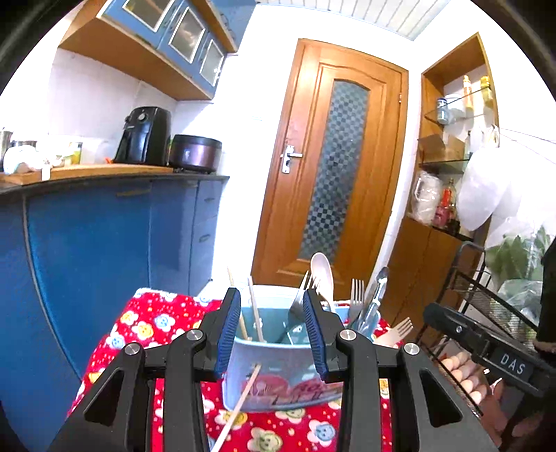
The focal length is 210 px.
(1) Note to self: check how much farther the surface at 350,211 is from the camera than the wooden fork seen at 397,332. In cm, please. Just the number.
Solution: 113.2
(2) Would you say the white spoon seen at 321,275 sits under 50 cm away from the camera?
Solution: yes
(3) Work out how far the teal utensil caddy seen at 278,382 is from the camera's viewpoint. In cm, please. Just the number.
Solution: 18.9
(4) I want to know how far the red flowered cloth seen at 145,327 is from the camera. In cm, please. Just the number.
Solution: 30.4
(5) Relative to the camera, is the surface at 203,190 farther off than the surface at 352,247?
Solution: no
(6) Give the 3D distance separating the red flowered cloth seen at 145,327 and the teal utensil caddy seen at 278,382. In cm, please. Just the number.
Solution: 25.5
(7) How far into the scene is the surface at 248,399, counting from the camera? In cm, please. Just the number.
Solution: 19.7
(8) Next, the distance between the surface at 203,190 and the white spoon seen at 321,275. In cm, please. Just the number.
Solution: 98.6
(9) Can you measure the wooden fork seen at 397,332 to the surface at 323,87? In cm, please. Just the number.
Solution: 146.0
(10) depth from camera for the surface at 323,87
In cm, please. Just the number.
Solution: 114.3
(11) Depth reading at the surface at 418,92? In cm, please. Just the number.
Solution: 101.4
